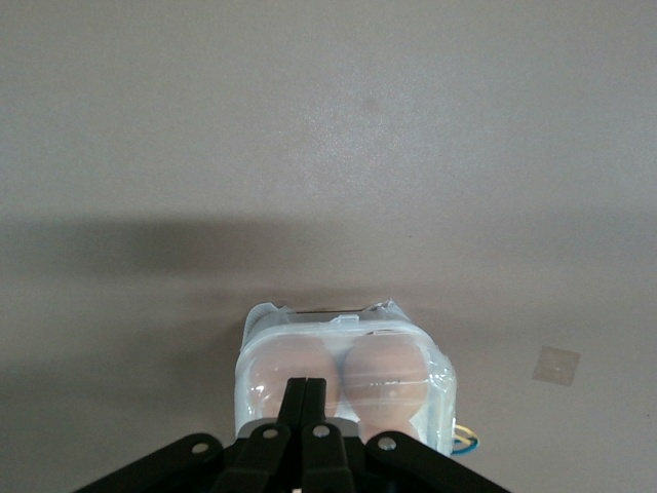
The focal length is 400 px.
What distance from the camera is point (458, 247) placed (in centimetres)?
23.2

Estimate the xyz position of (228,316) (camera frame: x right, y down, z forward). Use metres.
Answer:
(-0.057, 0.036, 0.219)

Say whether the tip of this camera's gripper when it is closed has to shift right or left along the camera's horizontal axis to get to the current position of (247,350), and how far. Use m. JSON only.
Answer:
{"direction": "left", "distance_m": 0.028}

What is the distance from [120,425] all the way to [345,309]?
0.141 meters

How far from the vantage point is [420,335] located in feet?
0.617

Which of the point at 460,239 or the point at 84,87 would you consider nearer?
the point at 84,87

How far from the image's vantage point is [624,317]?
25.7cm

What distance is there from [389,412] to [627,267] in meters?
0.191

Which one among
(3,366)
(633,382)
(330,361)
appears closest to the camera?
(330,361)

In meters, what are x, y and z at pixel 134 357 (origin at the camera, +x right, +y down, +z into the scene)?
(-0.107, 0.058, 0.215)

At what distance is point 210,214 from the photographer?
20.9 centimetres

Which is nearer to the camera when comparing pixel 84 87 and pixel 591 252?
pixel 84 87

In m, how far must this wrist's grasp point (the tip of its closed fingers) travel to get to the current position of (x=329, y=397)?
0.013

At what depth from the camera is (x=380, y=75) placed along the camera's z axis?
0.693ft

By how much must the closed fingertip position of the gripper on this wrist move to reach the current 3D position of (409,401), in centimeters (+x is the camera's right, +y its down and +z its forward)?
(4.4, 0.3, 0.8)

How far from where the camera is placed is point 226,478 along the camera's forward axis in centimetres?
9.1

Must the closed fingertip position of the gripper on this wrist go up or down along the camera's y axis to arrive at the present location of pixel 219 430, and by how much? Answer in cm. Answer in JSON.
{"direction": "down", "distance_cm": 4.2}

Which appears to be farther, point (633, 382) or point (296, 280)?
point (633, 382)

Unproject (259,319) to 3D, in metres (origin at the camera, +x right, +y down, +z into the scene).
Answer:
(-0.039, 0.038, 0.217)

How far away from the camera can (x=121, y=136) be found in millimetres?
197

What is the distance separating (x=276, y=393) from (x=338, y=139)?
13.1cm

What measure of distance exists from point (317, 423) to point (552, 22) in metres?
0.242

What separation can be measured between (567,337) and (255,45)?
253mm

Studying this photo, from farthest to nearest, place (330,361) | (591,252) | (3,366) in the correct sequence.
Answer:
(591,252)
(3,366)
(330,361)

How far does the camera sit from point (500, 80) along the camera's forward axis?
22.1 cm

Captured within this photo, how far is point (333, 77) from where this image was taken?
0.682 feet

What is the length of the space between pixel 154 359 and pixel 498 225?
0.210 m
